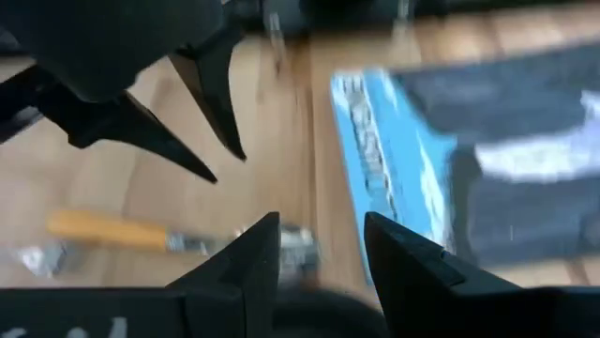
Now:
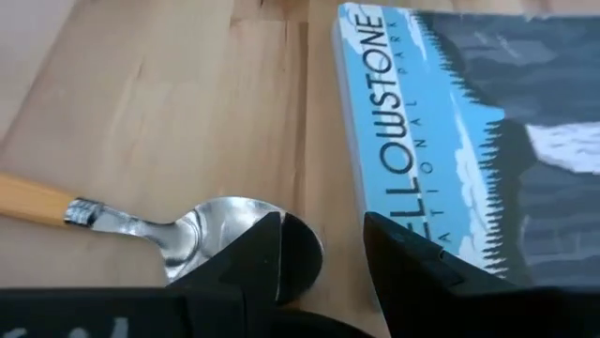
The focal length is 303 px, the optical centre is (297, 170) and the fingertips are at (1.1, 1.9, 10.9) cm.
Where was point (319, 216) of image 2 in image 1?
[328, 230]
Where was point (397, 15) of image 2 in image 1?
[374, 78]
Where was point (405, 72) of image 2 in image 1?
[381, 120]
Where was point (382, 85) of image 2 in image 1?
[364, 133]
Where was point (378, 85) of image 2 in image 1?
[362, 133]
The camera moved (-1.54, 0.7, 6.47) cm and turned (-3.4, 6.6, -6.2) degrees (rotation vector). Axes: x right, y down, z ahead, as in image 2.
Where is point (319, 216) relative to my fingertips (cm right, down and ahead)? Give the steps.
Same point in image 1: (328, 230)
Lens distortion: small
With the camera's turn undone = (328, 230) rotated by (3.4, -6.6, 6.2) degrees = (287, 212)
Parallax in x = 287 − 319 = -32 px
Pixels from centre = 287 − 297 = -10 px
Depth = (focal length × move right − pixels from centre × move ahead) / parallax = (303 × (-1.54) − (-10) × 6.47) / (-32) = (-466.62 − (-64.7)) / (-32) = -401.92 / (-32) = 12.6 cm
Right of the camera = (x − centre x) × depth / focal length = (319 − 297) × 12.6 / 303 = 0.9 cm
Down from the camera = (y − centre y) × depth / focal length = (216 − 170) × 12.6 / 303 = 1.9 cm
From the fingertips = (right, down, depth) − fingertips = (0.9, 1.9, 12.6) − (1.1, 1.9, 10.9) = (-0.2, 0.0, 1.7) cm
Would the fingertips close on that exact spot? no
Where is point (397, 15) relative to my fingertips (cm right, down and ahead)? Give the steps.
Same point in image 1: (374, 78)
Lens distortion: small
With the camera's turn undone = (374, 78) rotated by (3.4, -6.6, 6.2) degrees = (349, 68)
Parallax in y = 68 − 15 = 53 px
Pixels from centre = 68 − 170 = -102 px
Depth = (focal length × move down − pixels from centre × move ahead) / parallax = (303 × 0.7 − (-102) × 6.47) / 53 = (212.1 − (-659.94)) / 53 = 872.04 / 53 = 16.5 cm
Right of the camera = (x − centre x) × depth / focal length = (397 − 297) × 16.5 / 303 = 5.4 cm
Down from the camera = (y − centre y) × depth / focal length = (15 − 170) × 16.5 / 303 = -8.4 cm
From the fingertips = (right, down, depth) − fingertips = (5.4, -8.4, 16.5) − (1.1, 1.9, 10.9) = (4.3, -10.3, 5.6) cm
Would the fingertips close on that exact spot? no
